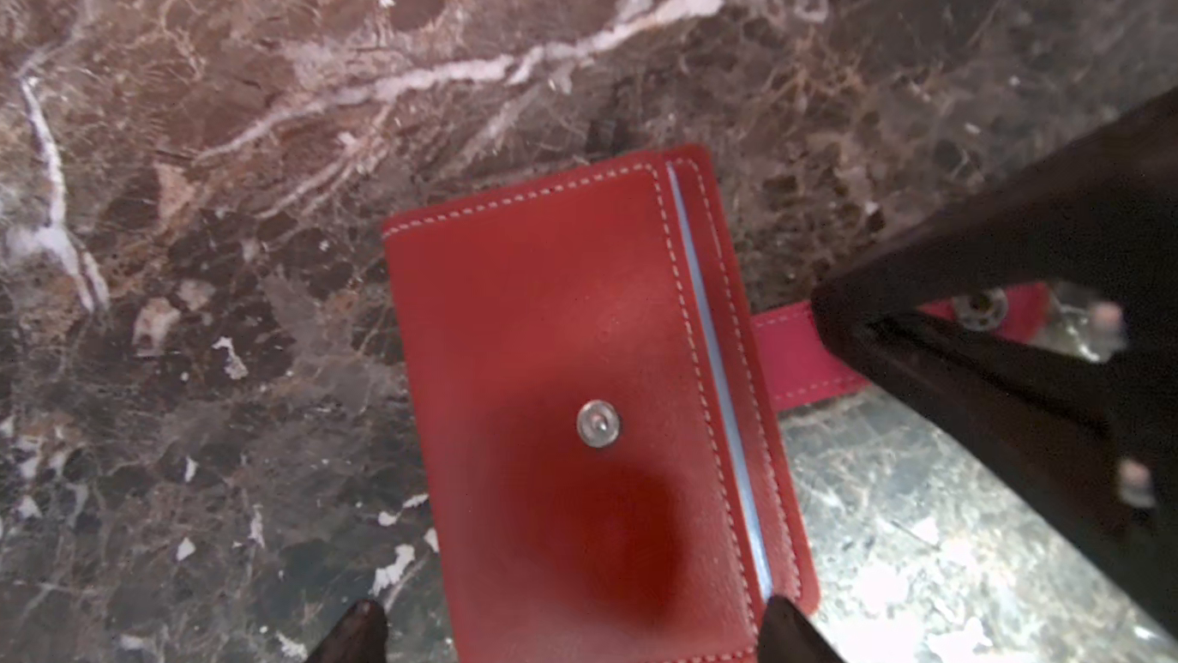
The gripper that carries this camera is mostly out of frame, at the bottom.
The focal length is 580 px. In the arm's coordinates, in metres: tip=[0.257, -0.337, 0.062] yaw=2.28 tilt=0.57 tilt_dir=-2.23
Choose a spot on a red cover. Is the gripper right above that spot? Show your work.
Red cover: pixel (596, 547)
Spot straight below the gripper: (586, 566)
Offset right in the image: about 0.002 m
Offset up in the image: about 0.004 m
Image right, in the arm's axes = (cos(yaw), sin(yaw)) = (cos(2.28), sin(2.28)) = (-0.651, 0.759)
Image up, in the arm's axes = (-sin(yaw), cos(yaw)) = (-0.759, -0.651)
Move = offset right * image right + offset up * image up = 0.002 * (-0.651, 0.759) + 0.004 * (-0.759, -0.651) = (-0.004, -0.001) m
Goal = tip + move = (0.257, -0.337) + (-0.004, -0.001) = (0.253, -0.338) m
Distance to move = sqrt((-0.004)^2 + (-0.001)^2) = 0.004 m
Lined up (within 0.02 m)? 0.004 < 0.02, so yes
